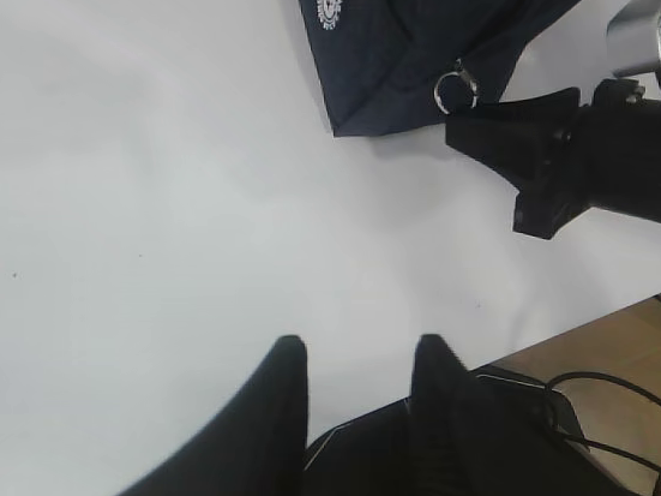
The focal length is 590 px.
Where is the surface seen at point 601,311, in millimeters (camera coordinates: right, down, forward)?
(189, 44, 407)

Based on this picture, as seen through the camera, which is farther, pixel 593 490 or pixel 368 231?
pixel 368 231

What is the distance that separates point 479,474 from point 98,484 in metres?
0.333

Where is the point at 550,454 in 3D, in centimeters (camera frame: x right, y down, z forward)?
(2.9, 2.7, 7.8)

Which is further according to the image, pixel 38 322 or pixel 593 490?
pixel 38 322

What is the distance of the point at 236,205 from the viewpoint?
383 mm

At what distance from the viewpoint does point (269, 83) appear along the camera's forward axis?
39.8cm

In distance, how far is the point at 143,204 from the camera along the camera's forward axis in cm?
37.5

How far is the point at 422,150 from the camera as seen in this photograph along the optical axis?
406 millimetres

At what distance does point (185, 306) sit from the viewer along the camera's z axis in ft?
1.214

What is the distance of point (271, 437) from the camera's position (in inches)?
3.26

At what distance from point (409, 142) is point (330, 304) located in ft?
0.411

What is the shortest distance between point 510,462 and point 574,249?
1.211 ft

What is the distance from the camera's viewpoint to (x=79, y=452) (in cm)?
35.2

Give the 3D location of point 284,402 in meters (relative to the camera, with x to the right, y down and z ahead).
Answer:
(-0.007, 0.024, 0.092)

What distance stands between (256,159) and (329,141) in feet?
0.168

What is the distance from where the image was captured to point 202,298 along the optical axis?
1.221 feet

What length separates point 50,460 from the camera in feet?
1.146

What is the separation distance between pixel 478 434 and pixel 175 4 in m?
0.387

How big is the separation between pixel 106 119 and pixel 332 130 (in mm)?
144
